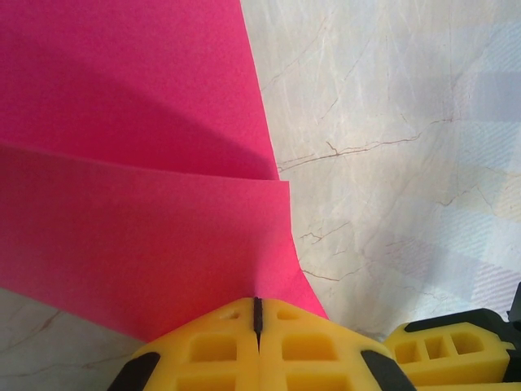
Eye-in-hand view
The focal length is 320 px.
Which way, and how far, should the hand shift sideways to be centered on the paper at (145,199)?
2.3 cm left, more or less.
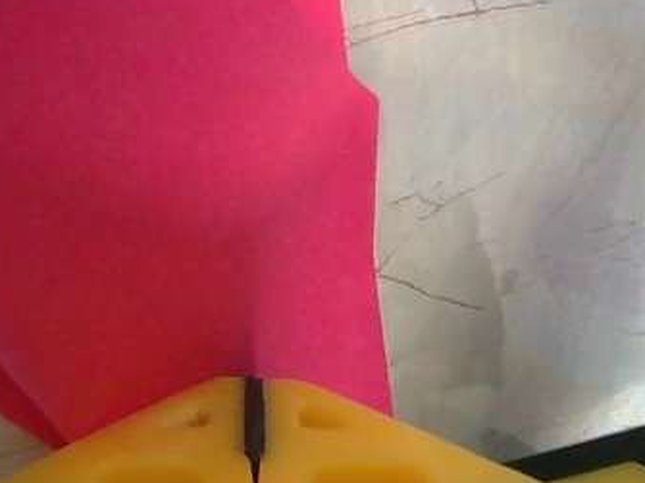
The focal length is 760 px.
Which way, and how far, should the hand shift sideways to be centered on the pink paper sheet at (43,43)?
1.9 cm left, more or less.
